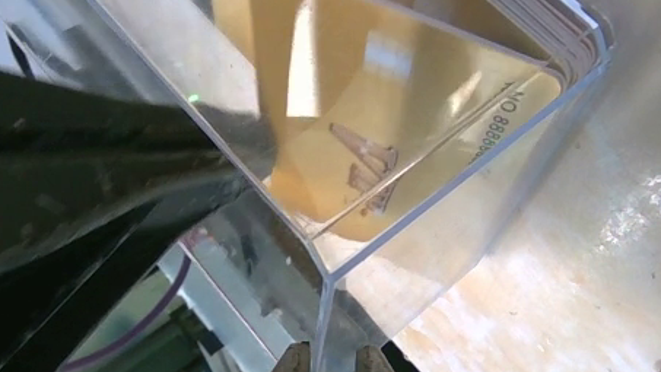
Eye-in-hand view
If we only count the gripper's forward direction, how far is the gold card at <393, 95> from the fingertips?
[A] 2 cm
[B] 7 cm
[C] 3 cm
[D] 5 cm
C
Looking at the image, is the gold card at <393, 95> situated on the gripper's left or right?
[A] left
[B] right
B
